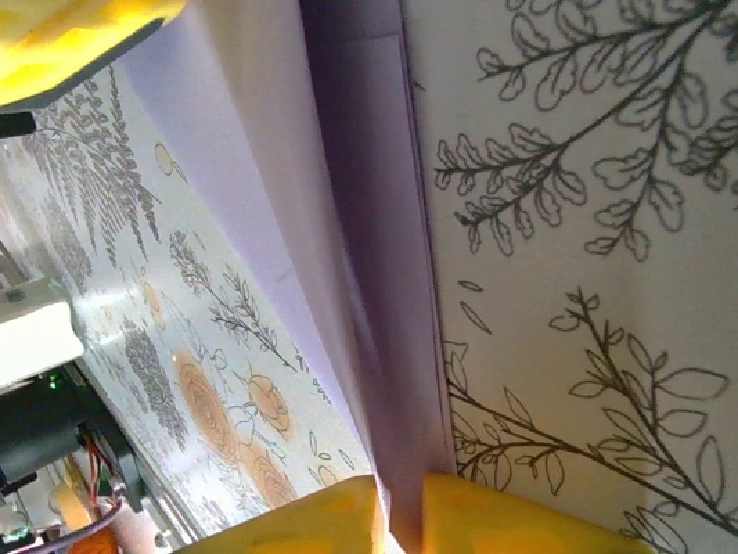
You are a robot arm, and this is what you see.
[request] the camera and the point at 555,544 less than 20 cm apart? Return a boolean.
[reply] true
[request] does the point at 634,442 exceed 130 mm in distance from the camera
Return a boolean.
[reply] false
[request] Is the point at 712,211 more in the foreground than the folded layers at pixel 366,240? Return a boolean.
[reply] true
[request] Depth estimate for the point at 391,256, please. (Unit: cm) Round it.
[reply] About 8 cm.
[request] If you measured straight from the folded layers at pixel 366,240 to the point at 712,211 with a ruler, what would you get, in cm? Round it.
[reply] Best guess: 5 cm.
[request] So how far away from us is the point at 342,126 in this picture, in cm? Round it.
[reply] 8 cm, roughly.
